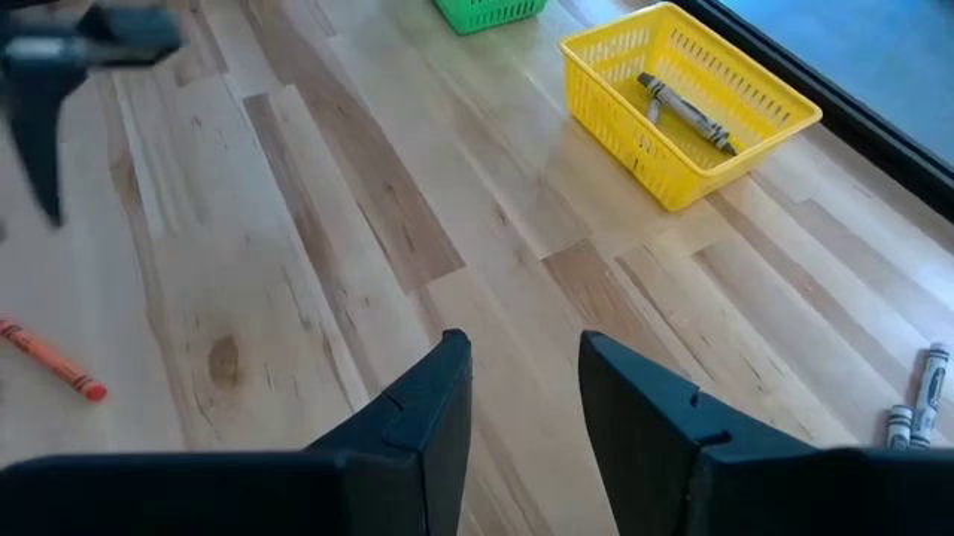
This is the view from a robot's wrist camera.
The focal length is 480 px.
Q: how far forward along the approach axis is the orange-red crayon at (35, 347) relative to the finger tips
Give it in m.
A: Around 0.142 m
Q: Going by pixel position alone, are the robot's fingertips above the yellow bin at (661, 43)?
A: No
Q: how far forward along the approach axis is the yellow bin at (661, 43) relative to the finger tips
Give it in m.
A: Around 0.337 m
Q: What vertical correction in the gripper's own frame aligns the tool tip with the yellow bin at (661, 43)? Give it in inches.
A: Up 3.6 in
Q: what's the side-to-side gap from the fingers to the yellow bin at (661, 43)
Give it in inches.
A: Right 5.2 in
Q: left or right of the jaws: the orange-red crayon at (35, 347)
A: Left
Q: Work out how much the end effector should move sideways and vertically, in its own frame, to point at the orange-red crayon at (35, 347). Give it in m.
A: Left 0.267 m, down 0.081 m
